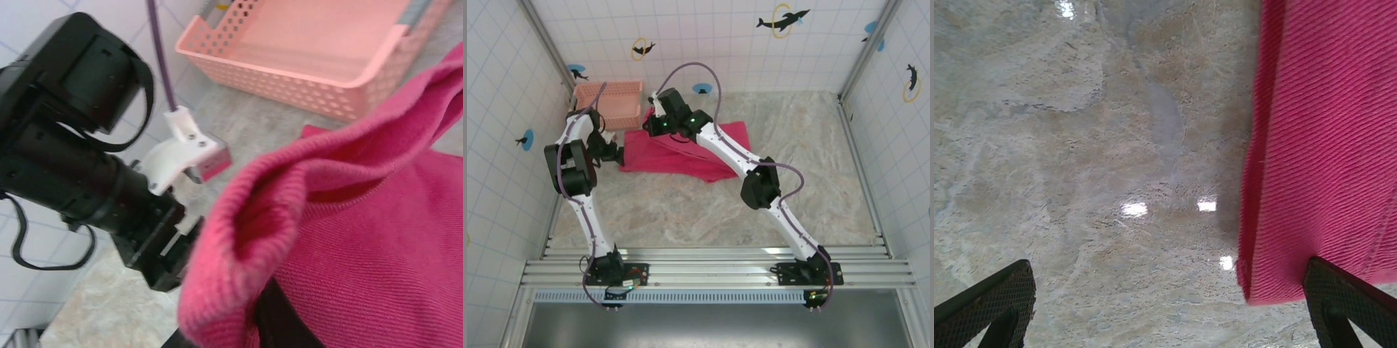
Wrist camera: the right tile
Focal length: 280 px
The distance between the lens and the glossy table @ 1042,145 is 0.092 meters.
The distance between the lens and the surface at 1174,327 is 0.147 meters.
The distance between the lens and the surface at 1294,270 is 0.100 meters.
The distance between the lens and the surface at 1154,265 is 0.123 meters.
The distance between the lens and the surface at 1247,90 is 0.089 meters.
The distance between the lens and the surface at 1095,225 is 0.110 meters.
